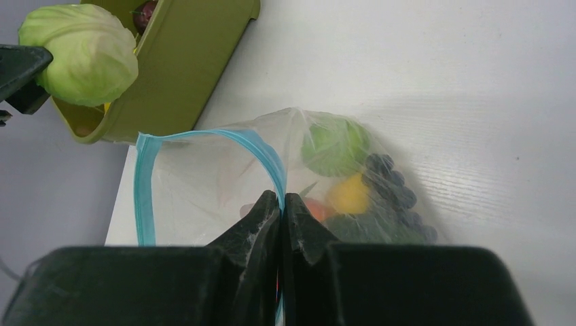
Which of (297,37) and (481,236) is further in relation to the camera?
(297,37)

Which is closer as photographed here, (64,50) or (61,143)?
(64,50)

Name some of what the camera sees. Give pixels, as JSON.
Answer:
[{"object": "zip-top bag", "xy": [204, 184]}, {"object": "zipper", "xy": [140, 191]}]

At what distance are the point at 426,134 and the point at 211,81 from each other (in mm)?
355

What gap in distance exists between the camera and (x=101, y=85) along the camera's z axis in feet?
0.94

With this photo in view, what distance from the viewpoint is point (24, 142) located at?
22.05 inches

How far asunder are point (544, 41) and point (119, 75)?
16.66 inches

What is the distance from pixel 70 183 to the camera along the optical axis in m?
0.63

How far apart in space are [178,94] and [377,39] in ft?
1.01

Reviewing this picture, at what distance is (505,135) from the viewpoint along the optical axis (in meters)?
0.29

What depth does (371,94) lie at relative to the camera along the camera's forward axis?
37.4cm

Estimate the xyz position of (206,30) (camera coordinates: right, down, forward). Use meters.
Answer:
(-0.120, -0.201, 0.445)

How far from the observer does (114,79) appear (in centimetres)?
28.9

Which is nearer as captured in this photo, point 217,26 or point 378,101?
point 378,101

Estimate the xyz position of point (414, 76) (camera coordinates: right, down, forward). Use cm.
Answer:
(15.4, -10.2, 34.8)

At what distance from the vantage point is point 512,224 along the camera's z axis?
10.84 inches

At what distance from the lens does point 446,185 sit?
311 millimetres

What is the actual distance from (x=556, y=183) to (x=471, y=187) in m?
0.07
